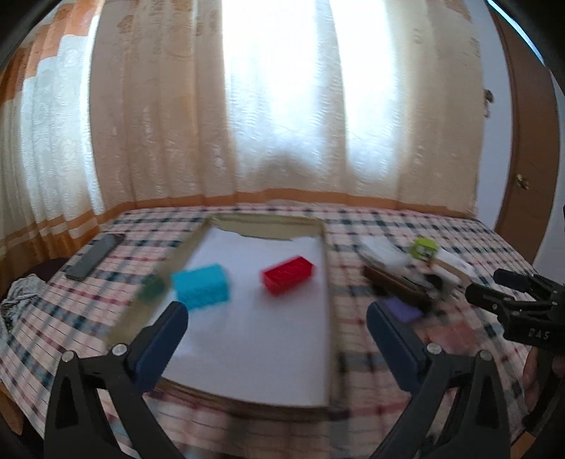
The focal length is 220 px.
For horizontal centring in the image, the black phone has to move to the right.
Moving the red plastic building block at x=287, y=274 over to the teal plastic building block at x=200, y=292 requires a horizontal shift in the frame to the left.
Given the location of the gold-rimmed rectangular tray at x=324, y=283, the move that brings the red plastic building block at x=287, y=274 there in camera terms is 1.9 inches to the right, 0.6 inches down and 0.5 inches forward.
